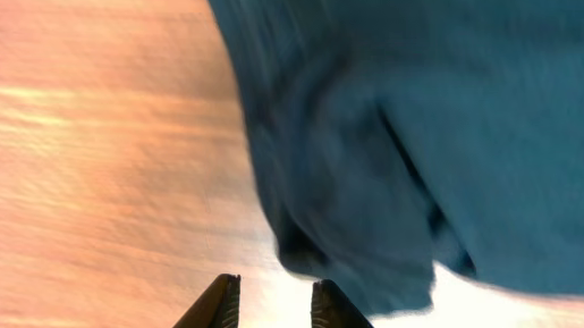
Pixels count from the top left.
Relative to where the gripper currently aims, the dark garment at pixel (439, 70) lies 7.0 cm right and 3.8 cm up.
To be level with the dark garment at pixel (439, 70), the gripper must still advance 8.9 cm.
